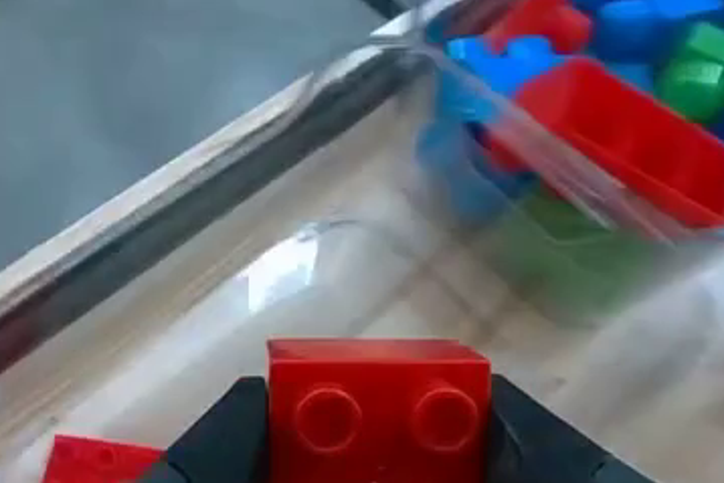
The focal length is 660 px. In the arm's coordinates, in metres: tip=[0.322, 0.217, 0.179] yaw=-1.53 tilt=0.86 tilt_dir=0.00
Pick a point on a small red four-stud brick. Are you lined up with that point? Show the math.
Small red four-stud brick: pixel (375, 451)
Where the gripper would land if lowered vertically: (362, 412)
Offset right in the picture ~ -0.001 m
Offset up in the picture ~ -0.012 m
Picture right, in the arm's axes = (cos(yaw), sin(yaw)) = (cos(-1.53), sin(-1.53)) = (0.041, -0.999)
Picture up, in the arm's axes = (-sin(yaw), cos(yaw)) = (0.999, 0.041)
Move = offset right * picture right + offset up * picture up = -0.001 * (0.041, -0.999) + (-0.012) * (0.999, 0.041) = (-0.012, 0.001) m
Goal = tip + move = (0.322, 0.217) + (-0.012, 0.001) = (0.310, 0.218) m
Distance to move = sqrt((-0.012)**2 + 0.001**2) = 0.012 m
Lined up (within 0.02 m)? 0.012 < 0.02, so yes
